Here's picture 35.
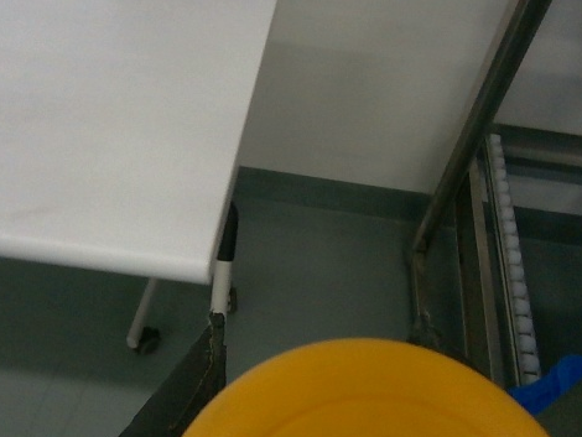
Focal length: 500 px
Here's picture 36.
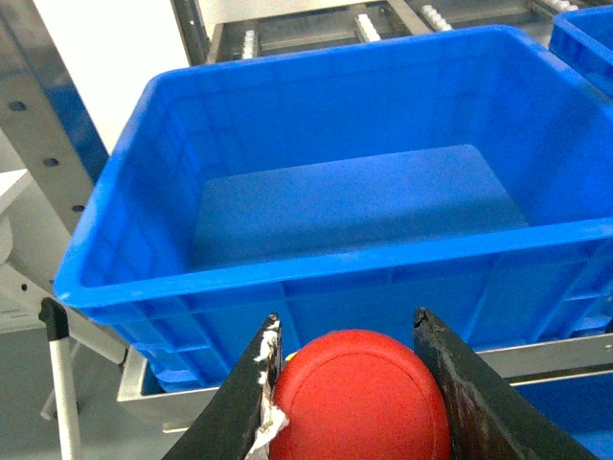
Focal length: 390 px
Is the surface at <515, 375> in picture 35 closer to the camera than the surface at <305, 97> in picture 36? Nope
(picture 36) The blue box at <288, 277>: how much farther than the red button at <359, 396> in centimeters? 14.9
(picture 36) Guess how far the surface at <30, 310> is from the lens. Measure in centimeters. 86.2
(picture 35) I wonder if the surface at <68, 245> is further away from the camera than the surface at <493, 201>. Nope
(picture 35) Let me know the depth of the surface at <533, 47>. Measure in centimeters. 104.5
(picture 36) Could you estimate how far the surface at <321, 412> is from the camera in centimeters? 7.4
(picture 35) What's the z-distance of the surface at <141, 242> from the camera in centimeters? 37.3
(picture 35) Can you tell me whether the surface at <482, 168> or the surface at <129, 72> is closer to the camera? surface at <129, 72>
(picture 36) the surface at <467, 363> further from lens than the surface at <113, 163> Nope
